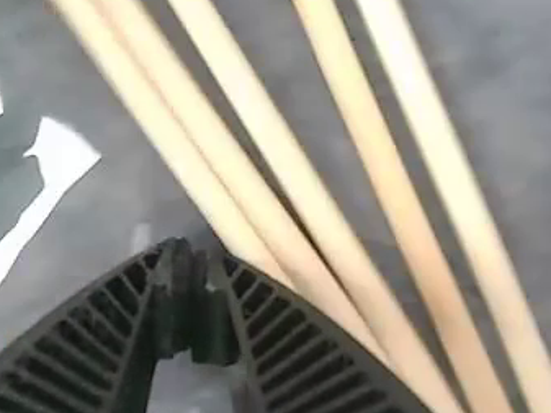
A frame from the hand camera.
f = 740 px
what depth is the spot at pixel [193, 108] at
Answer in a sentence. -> From the lens, the spot at pixel [193, 108] is about 0.113 meters away.
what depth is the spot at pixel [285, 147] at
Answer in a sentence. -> From the lens, the spot at pixel [285, 147] is about 0.116 meters away.
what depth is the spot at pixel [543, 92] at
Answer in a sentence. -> From the lens, the spot at pixel [543, 92] is about 0.117 meters away.
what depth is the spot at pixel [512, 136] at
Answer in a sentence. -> From the lens, the spot at pixel [512, 136] is about 0.119 meters away.
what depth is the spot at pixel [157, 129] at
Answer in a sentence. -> From the lens, the spot at pixel [157, 129] is about 0.114 meters away.
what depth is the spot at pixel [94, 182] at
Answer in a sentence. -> From the lens, the spot at pixel [94, 182] is about 0.123 meters away.
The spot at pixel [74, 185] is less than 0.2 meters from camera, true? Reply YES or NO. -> YES
